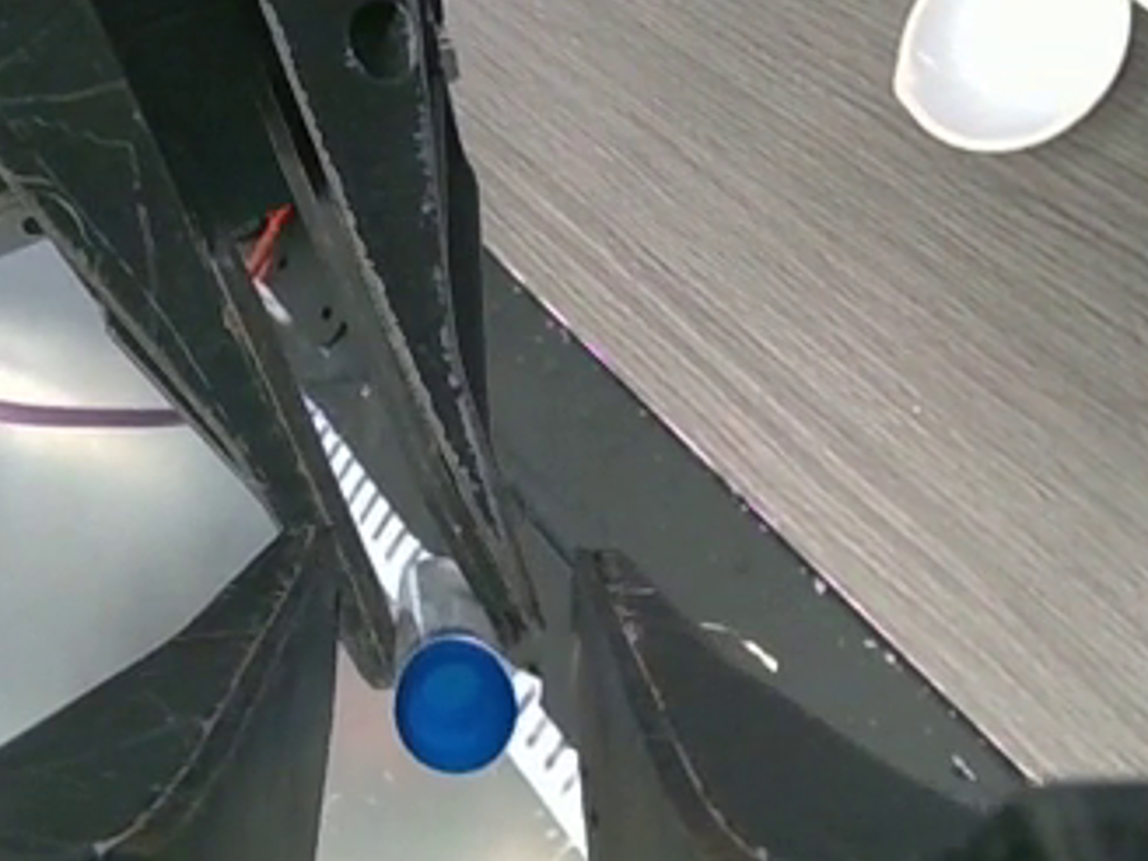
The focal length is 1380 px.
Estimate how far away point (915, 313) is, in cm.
41.2
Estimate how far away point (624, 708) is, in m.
0.094
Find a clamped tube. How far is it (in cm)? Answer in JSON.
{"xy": [449, 705], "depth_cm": 13.9}
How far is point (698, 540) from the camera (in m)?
0.451
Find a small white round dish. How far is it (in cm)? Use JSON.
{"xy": [1016, 33], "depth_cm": 38.7}
